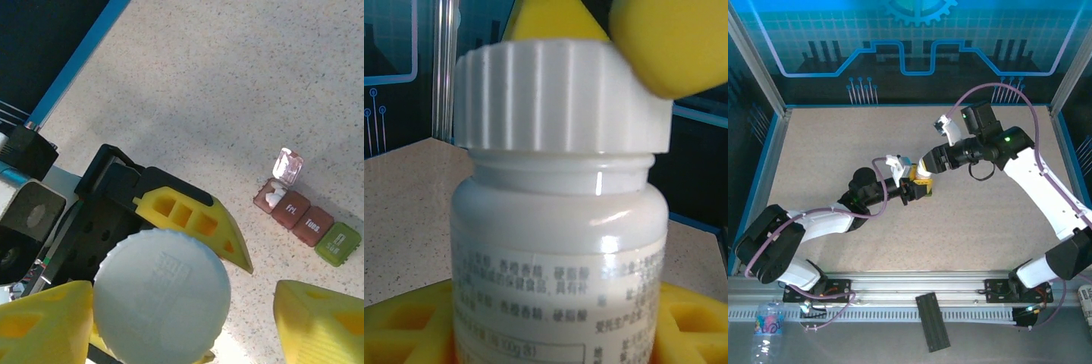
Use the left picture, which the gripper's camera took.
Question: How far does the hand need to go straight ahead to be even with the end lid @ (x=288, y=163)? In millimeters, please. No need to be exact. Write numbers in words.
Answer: Two hundred thirty-three millimetres

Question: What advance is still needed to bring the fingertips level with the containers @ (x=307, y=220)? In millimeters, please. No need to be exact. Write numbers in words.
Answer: Two hundred one millimetres

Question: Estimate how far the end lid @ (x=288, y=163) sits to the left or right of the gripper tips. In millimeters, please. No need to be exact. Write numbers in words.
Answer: Right one hundred seventeen millimetres

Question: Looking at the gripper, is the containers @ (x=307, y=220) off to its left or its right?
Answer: Right

